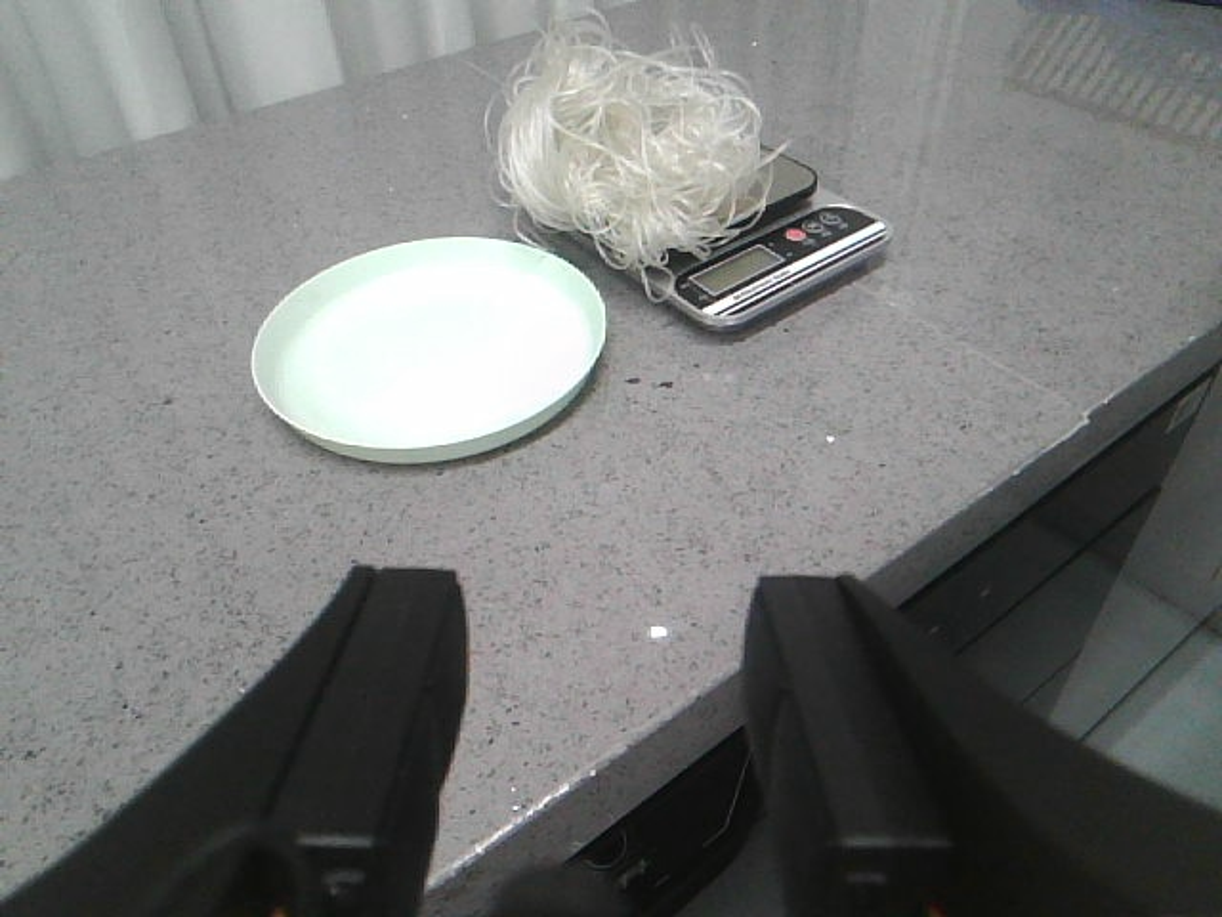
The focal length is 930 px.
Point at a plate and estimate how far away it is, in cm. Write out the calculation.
Position in the image: (434, 348)
Opposite edges: (252, 364), (604, 337)
Apparent size = √((604 - 252)² + (364 - 337)²) = 353 px
Real size ≈ 17.8 cm
Depth = focal length × real size / apparent size = 930 × 17.8 / 353 = 46.9 cm
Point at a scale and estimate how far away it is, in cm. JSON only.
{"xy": [808, 237], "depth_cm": 54.3}
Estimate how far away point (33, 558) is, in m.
0.409
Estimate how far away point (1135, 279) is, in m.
0.536
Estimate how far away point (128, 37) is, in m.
0.697
